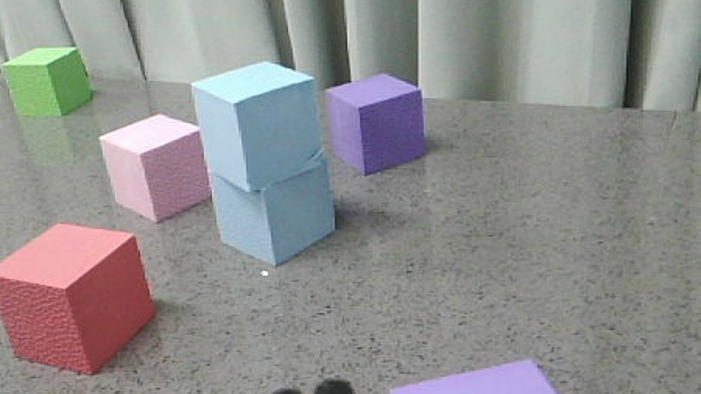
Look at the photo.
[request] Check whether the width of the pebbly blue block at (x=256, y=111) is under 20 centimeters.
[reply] yes
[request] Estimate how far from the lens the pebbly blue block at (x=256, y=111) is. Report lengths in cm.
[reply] 47
